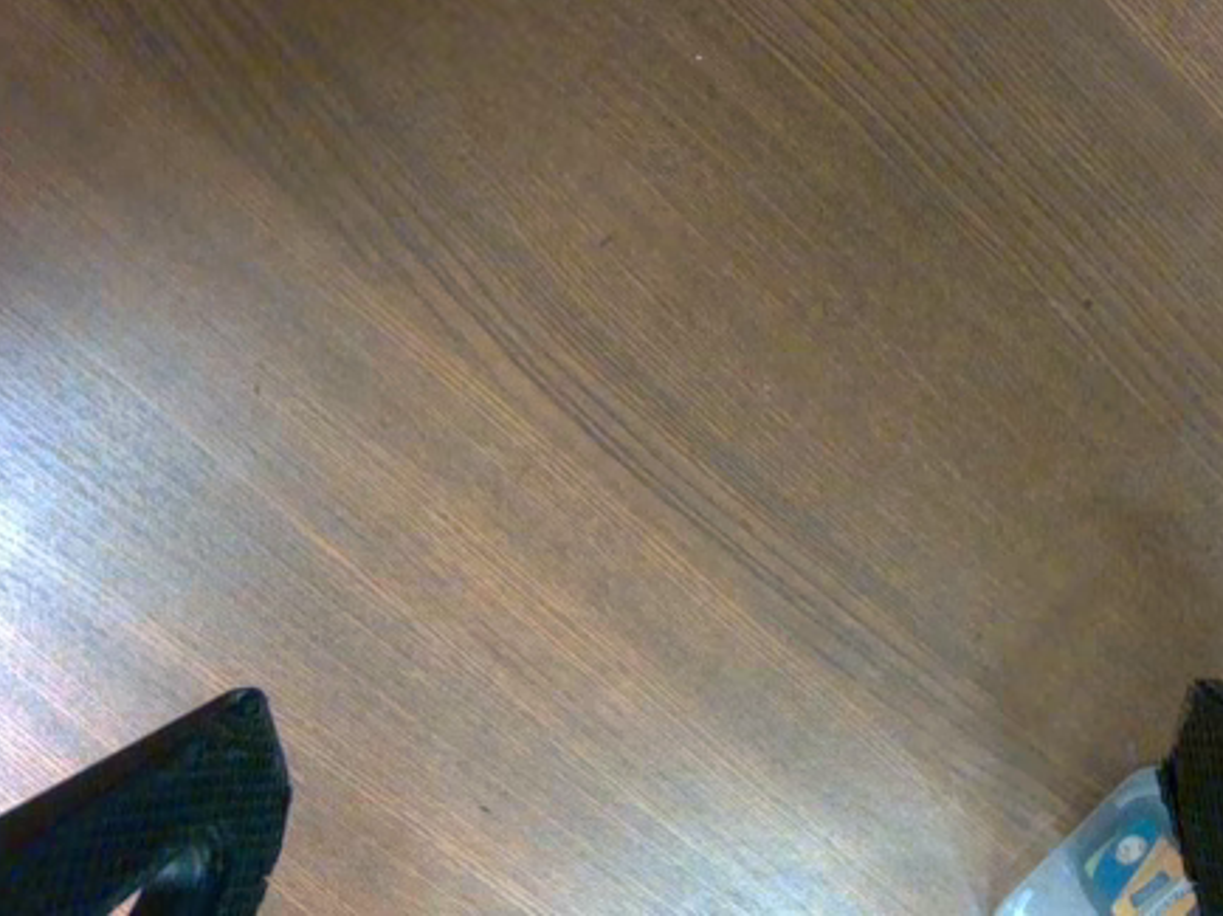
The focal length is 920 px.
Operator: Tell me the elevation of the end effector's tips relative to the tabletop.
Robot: 28.4 cm.
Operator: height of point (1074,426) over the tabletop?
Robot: 0.0 cm.
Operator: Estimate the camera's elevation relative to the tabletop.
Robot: 37.5 cm.
